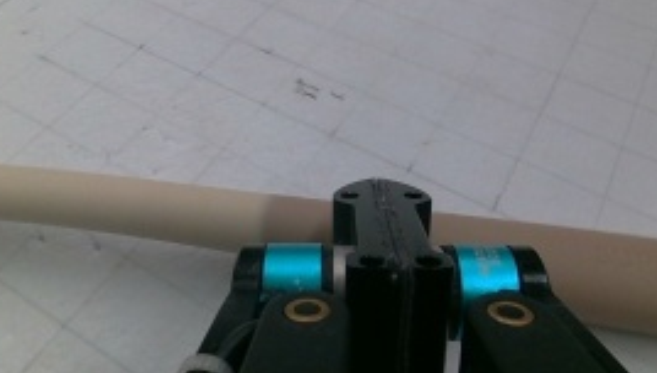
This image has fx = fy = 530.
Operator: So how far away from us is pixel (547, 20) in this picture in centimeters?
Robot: Approx. 18.3 centimeters.
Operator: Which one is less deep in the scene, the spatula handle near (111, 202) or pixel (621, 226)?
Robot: The spatula handle near (111, 202).
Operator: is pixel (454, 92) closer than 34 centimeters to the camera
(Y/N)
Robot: Y.
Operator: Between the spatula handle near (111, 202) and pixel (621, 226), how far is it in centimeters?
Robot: Approx. 12.1 centimeters.
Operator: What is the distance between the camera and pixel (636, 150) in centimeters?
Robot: Approx. 14.9 centimeters.
